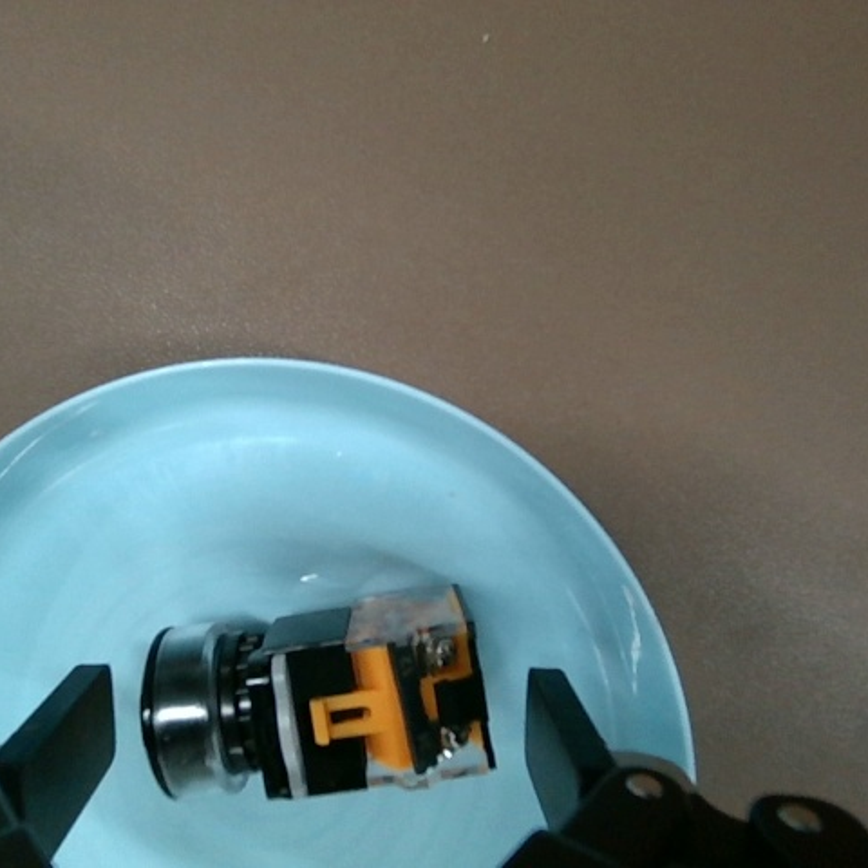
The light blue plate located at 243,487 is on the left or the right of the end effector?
left
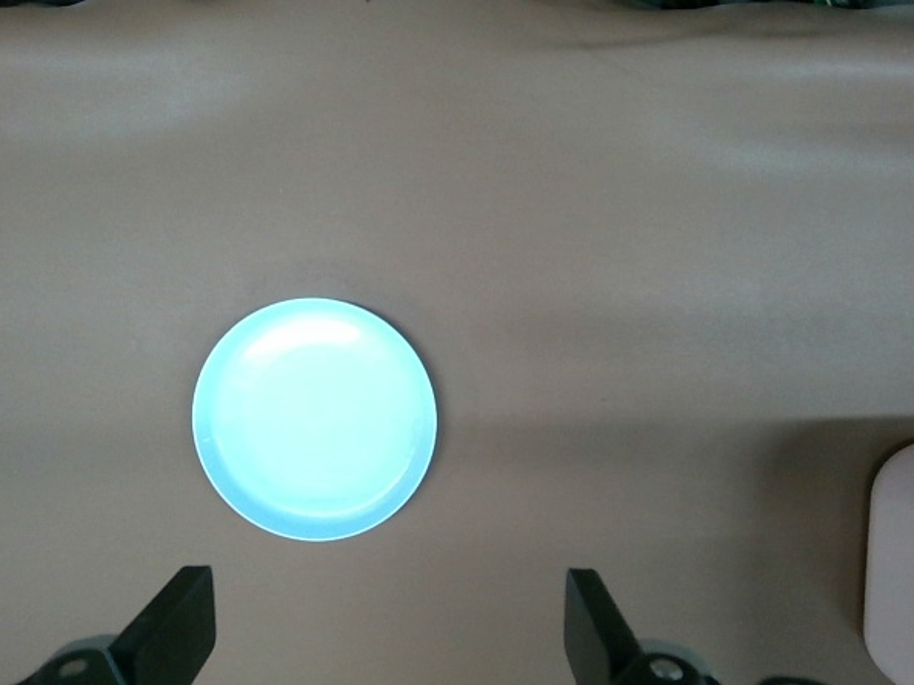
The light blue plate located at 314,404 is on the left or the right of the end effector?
left
